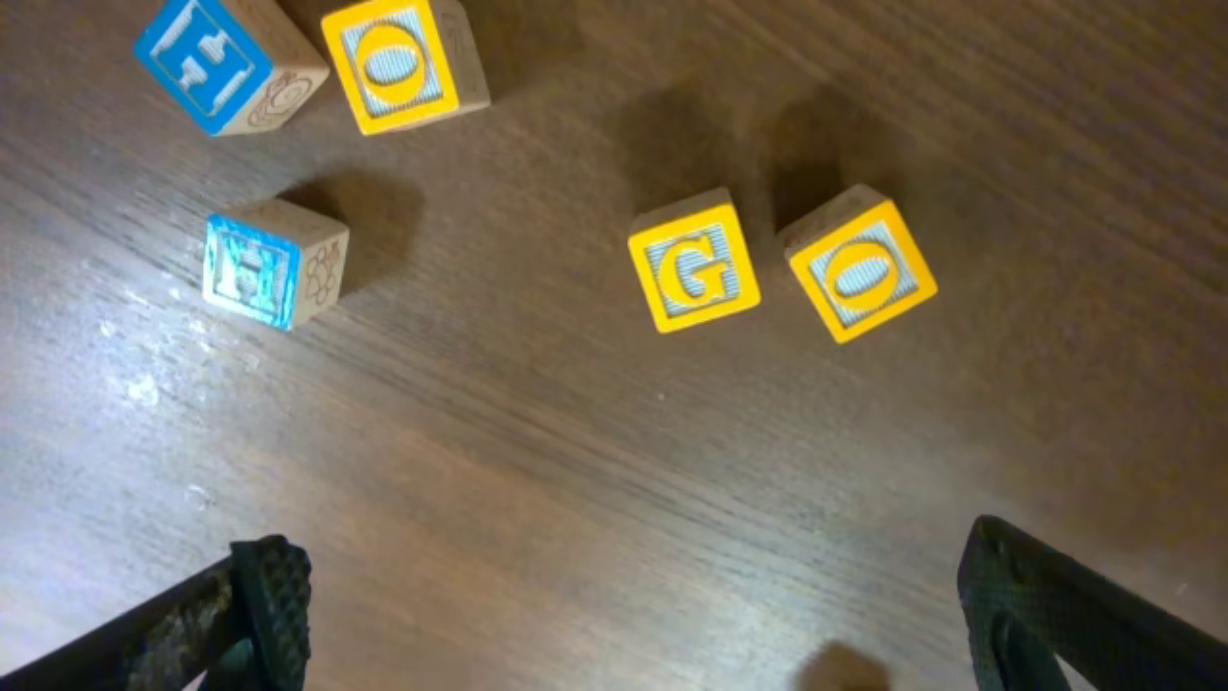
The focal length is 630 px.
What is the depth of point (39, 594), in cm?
30.7
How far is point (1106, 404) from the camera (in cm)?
20.7
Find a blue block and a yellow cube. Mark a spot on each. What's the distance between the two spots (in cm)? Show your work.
Blue block: pixel (198, 50), depth ≈ 16.6 cm
Yellow cube: pixel (687, 242), depth ≈ 17.1 cm
Difference in the image plane ≈ 14.2 cm
Depth difference = 17.1 − 16.6 = 0.5 cm
Total distance = √(difference in the image plane² + depth difference²) = √(14.2² + 0.5²) = 14.2 cm
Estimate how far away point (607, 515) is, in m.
0.25
